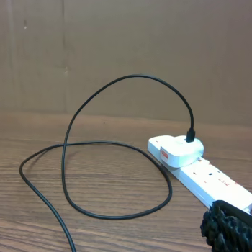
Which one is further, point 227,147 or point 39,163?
point 227,147

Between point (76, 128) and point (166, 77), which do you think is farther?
point (166, 77)

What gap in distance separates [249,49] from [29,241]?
1.923 ft

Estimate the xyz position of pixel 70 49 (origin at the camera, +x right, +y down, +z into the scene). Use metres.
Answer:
(-0.138, -0.190, 0.572)

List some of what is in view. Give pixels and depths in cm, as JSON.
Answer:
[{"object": "brown cardboard wall", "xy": [99, 47], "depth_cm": 56.8}, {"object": "socket", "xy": [211, 181], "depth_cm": 37.1}]

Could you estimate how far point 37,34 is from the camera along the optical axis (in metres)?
0.558

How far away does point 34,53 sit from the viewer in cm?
57.6

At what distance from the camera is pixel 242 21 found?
543 millimetres

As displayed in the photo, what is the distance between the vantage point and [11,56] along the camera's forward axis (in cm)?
57.9

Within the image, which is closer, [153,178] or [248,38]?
[153,178]

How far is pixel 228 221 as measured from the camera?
0.088 meters

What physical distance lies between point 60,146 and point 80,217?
0.647 feet

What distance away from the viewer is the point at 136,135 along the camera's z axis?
546 millimetres

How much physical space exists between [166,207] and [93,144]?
208 mm

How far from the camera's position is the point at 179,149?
1.300 feet

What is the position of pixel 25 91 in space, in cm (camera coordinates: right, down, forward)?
(-27.7, -9.4, 61.7)

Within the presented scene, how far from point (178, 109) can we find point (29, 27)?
0.432 meters

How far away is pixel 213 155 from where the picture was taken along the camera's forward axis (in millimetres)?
492
